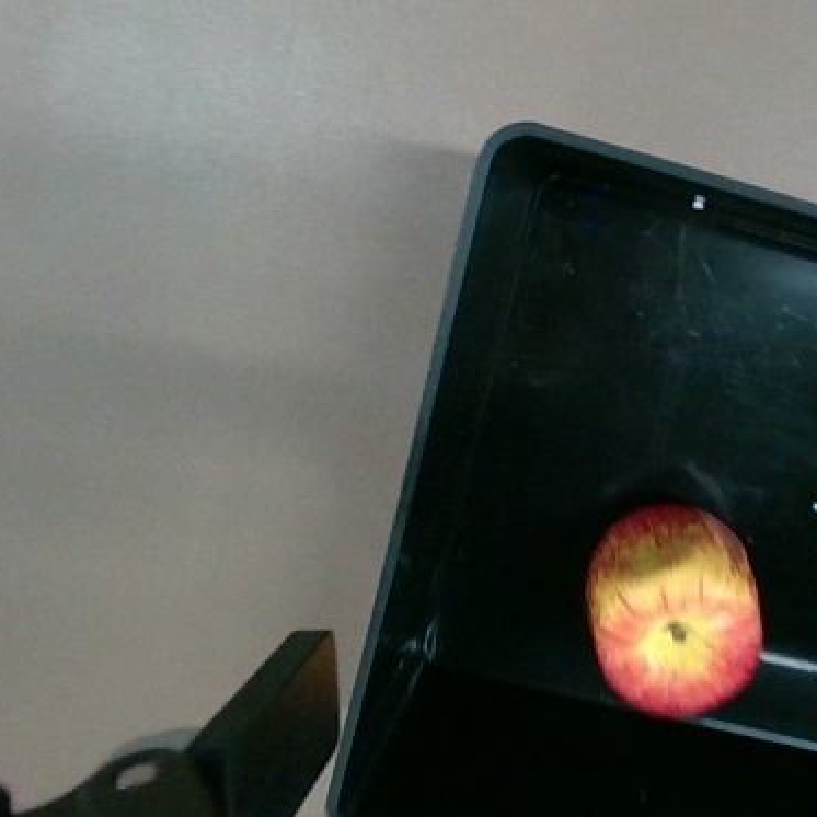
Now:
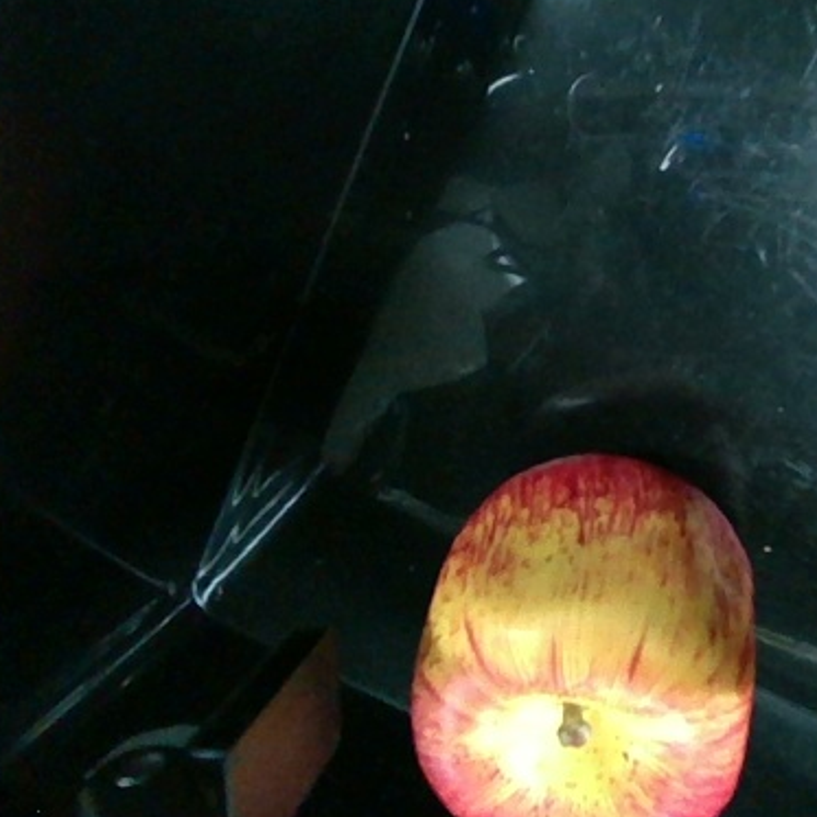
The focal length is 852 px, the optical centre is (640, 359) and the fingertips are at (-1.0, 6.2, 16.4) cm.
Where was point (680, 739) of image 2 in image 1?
[730, 625]
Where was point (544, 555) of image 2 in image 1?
[643, 556]
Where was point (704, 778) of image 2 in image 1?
[746, 643]
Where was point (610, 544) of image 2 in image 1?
[673, 543]
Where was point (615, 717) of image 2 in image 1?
[697, 623]
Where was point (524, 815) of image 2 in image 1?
[665, 687]
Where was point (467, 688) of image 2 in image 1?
[625, 624]
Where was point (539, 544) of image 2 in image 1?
[639, 553]
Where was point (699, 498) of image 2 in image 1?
[708, 515]
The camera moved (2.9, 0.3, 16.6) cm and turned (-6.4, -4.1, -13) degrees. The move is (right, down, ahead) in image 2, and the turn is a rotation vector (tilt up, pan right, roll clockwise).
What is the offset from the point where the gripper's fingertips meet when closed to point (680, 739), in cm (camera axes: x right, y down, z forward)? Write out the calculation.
In image 1: (730, 625)
Lens distortion: small
Corrected for the turn = (730, 625) rotated by (6.4, 4.1, 13) degrees = (738, 546)
Parallax in y = 546 - 739 = -193 px
Pixels from centre = 546 - 359 = 187 px
Depth = (focal length * move down - pixels from centre * move ahead) / parallax = (852 * 0.3 - 187 * 16.6) / (-193) = (255.6 - 3104.2) / (-193) = -2848.6 / (-193) = 14.8 cm
Right of the camera = (x - centre x) * depth / focal length = (680 - 640) * 14.8 / 852 = 0.7 cm
Down from the camera = (y - centre y) * depth / focal length = (739 - 359) * 14.8 / 852 = 6.6 cm
Offset = (right, down, depth) - fingertips = (0.7, 6.6, 14.8) - (-1.0, 6.2, 16.4) = (1.7, 0.4, -1.6) cm
Between the fingers? yes
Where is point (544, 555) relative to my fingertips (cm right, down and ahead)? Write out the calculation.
In image 1: (643, 556)
Lens distortion: small
Corrected for the turn = (643, 556) rotated by (6.4, 4.1, 13) degrees = (670, 461)
Parallax in x = 670 - 544 = 126 px
Pixels from centre = 670 - 640 = 30 px
Depth = (focal length * move right - pixels from centre * move ahead) / parallax = (852 * 2.9 - 30 * 16.6) / 126 = (2470.8 - 498) / 126 = 1972.8 / 126 = 15.7 cm
Right of the camera = (x - centre x) * depth / focal length = (544 - 640) * 15.7 / 852 = -1.8 cm
Down from the camera = (y - centre y) * depth / focal length = (555 - 359) * 15.7 / 852 = 3.6 cm
Offset = (right, down, depth) - fingertips = (-1.8, 3.6, 15.7) - (-1.0, 6.2, 16.4) = (-0.8, -2.6, -0.7) cm
Between the fingers? no
